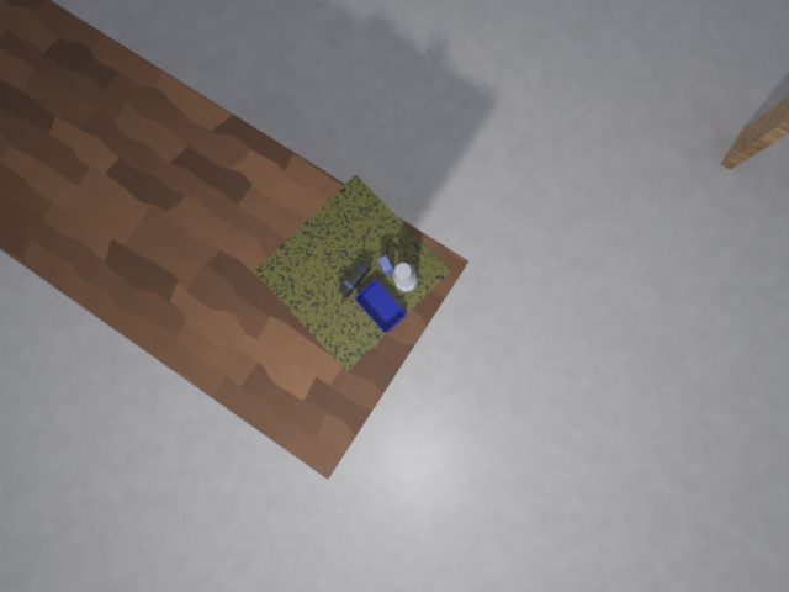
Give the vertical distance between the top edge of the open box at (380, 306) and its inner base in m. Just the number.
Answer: 0.027
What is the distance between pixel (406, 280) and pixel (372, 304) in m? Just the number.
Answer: 0.147
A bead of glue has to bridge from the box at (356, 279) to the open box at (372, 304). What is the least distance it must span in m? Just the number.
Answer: 0.017
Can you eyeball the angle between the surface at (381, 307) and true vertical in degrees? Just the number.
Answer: 90
